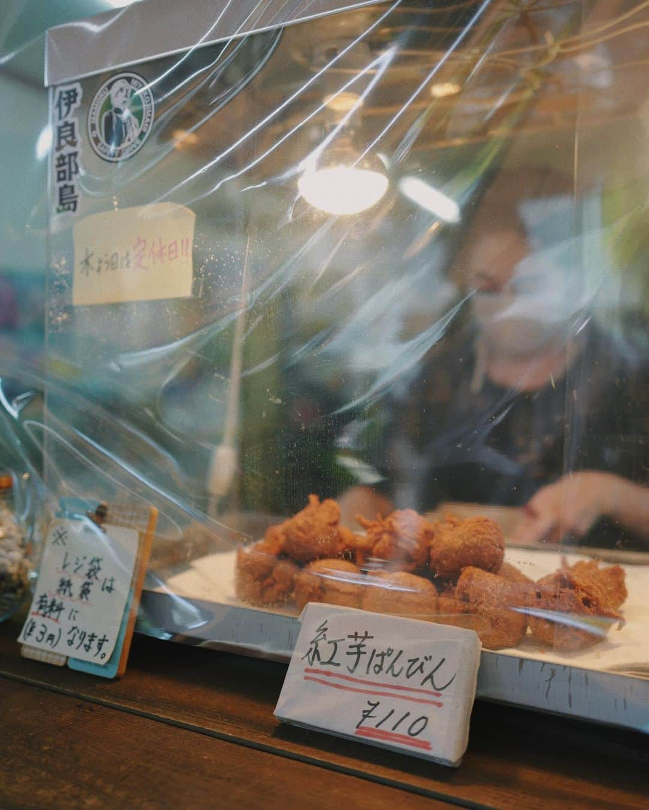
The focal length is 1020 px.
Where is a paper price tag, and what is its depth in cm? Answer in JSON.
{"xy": [383, 681], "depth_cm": 52.4}
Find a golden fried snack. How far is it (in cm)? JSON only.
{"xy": [569, 610], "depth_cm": 53.1}
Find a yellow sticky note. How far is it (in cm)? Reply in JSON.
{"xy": [134, 254], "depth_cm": 67.8}
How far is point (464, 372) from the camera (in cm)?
60.1
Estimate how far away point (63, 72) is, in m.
0.708
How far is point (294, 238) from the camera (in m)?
0.620
